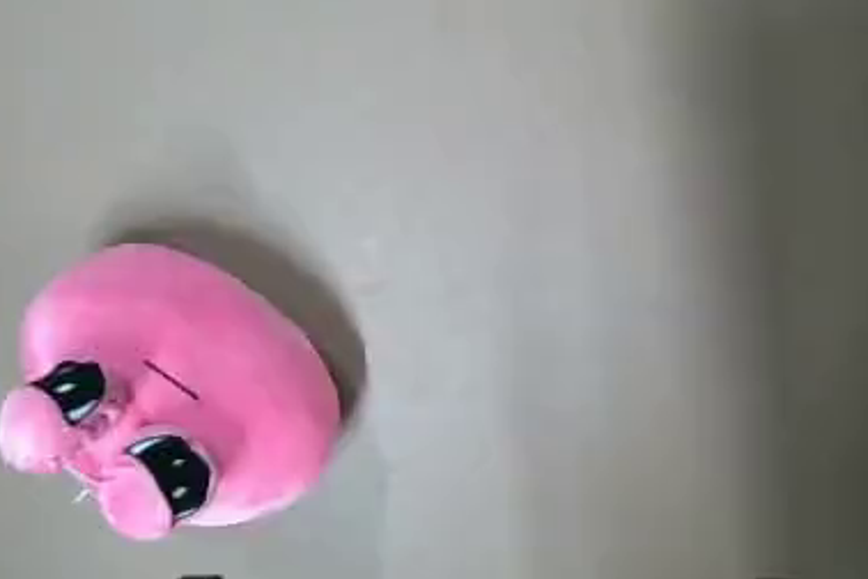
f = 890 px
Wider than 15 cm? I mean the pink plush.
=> yes
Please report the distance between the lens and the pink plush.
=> 49 cm
